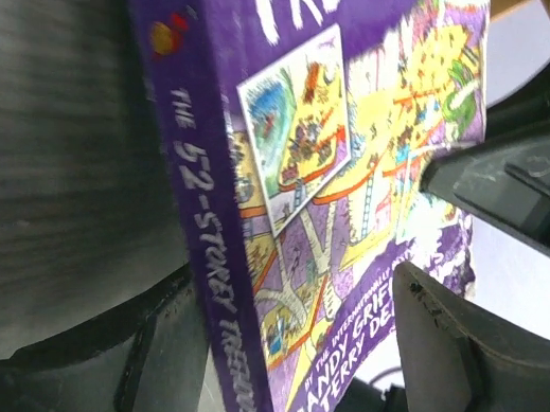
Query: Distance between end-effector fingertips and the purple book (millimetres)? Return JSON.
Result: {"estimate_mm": 70}
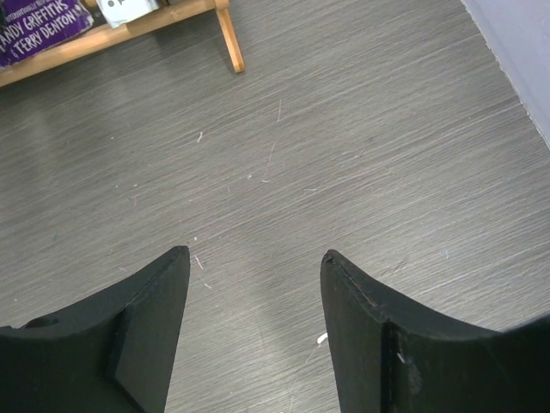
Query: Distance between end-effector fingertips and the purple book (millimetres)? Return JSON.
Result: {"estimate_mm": 352}
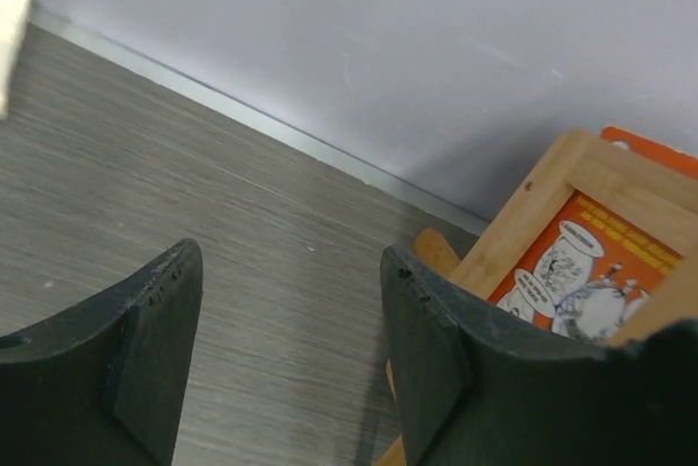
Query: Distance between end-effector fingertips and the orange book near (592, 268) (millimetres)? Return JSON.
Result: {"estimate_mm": 180}
